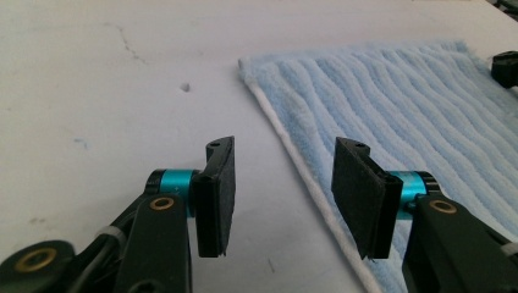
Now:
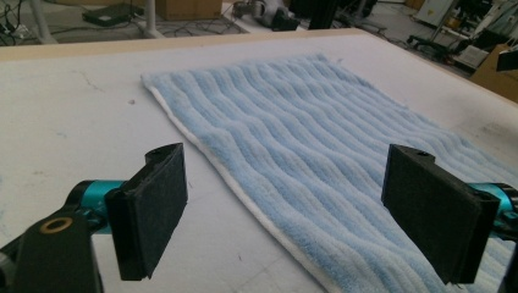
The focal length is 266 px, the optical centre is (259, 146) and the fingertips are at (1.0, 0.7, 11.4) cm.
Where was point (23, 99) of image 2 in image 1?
[33, 67]
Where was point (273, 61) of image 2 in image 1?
[401, 47]
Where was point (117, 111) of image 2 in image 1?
[165, 103]
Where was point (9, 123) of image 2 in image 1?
[6, 111]
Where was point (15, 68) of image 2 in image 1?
[27, 11]
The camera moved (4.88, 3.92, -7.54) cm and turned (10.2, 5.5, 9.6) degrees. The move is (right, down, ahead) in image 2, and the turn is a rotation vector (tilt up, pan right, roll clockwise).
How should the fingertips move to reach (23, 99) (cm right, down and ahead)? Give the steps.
In image 1: (33, 67)
Lens distortion: small
With the camera's turn undone = (33, 67) rotated by (-10.2, -5.5, -9.6) degrees = (-15, 154)
Shift in y = 154 - 99 = 55 px
Pixels from centre = 154 - 146 = 8 px
Depth = (focal length * move down - pixels from centre * move ahead) / shift = (266 * 3.92 - 8 * (-7.54)) / 55 = (1042.72 - (-60.32)) / 55 = 1103.04 / 55 = 20.1 cm
Right of the camera: about -18.0 cm
Down from the camera: about -3.6 cm
Offset = (right, down, depth) - fingertips = (-18.0, -3.6, 20.1) - (1.0, 0.7, 11.4) = (-19.0, -4.3, 8.7) cm
Between the fingers? no
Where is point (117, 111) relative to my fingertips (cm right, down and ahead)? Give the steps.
In image 1: (165, 103)
Lens distortion: small
With the camera's turn undone = (165, 103) rotated by (-10.2, -5.5, -9.6) degrees = (134, 169)
Shift in y = 169 - 111 = 58 px
Pixels from centre = 169 - 146 = 23 px
Depth = (focal length * move down - pixels from centre * move ahead) / shift = (266 * 3.92 - 23 * (-7.54)) / 58 = (1042.72 - (-173.42)) / 58 = 1216.14 / 58 = 21.0 cm
Right of the camera = (x - centre x) * depth / focal length = (117 - 259) * 21.0 / 266 = -11.2 cm
Down from the camera = (y - centre y) * depth / focal length = (111 - 146) * 21.0 / 266 = -2.8 cm
Offset = (right, down, depth) - fingertips = (-11.2, -2.8, 21.0) - (1.0, 0.7, 11.4) = (-12.2, -3.5, 9.6) cm
Between the fingers? no
